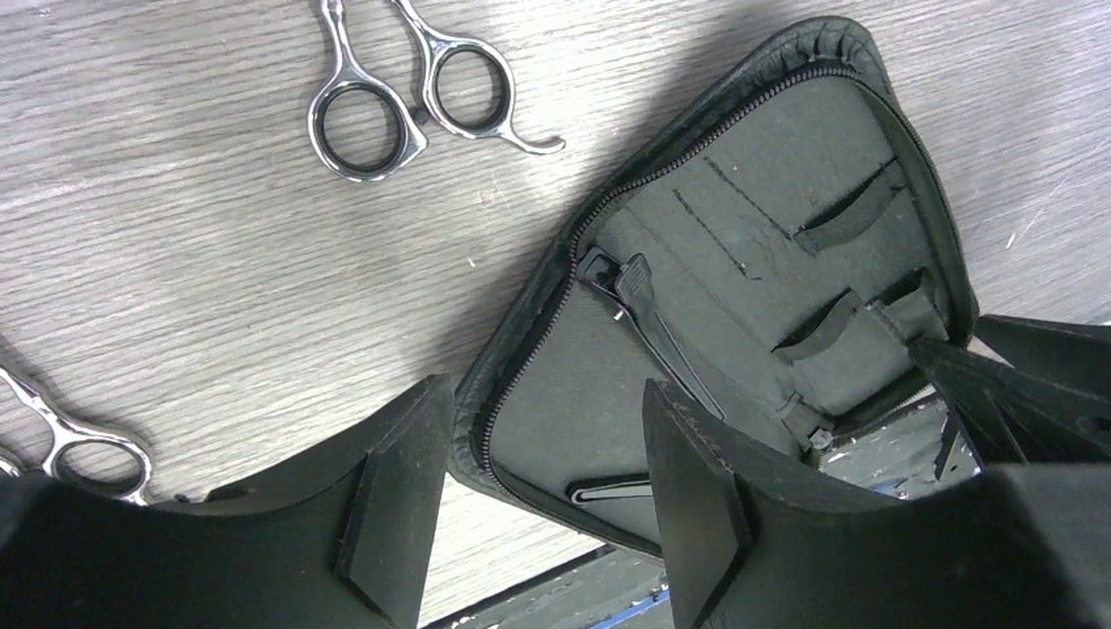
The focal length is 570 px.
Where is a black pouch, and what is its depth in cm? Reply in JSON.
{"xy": [746, 274], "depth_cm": 22.5}
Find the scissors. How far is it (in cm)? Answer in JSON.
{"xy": [442, 45], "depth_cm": 14.5}
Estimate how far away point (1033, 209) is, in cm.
28.5
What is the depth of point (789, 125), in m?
0.194
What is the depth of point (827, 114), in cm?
19.6
